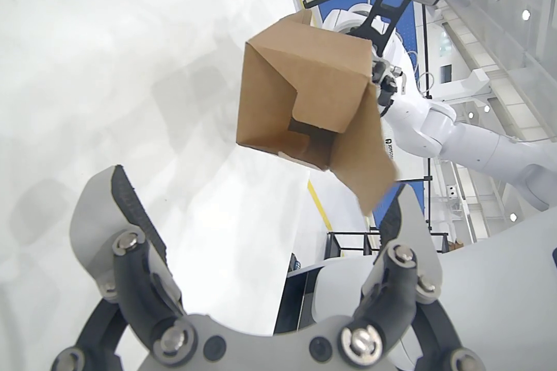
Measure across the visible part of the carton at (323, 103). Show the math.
Actual size ≈ 10.0 cm
Edge pixels: (244, 59), (382, 136)
Size in pixels = √((382 − 244)² + (136 − 59)²) = 158 px
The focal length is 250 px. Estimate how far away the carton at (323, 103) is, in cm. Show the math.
Depth = focal length × actual size / size in pixels = 250 × 10.0 / 158 = 15.8 cm
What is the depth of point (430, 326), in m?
0.07
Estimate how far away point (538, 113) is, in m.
3.85
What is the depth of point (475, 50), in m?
4.90
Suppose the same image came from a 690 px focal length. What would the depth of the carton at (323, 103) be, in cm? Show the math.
Depth = focal length × actual size / size in pixels = 690 × 10.0 / 158 = 43.7 cm
